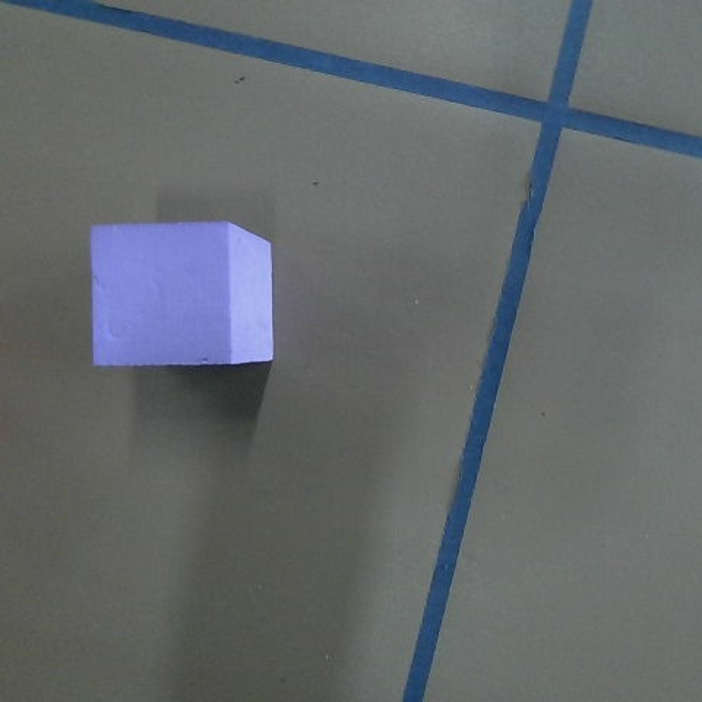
**Could you tell me the width of the purple block?**
3.2 inches

**Tell me the distance between the camera and the purple block.**
11.1 inches

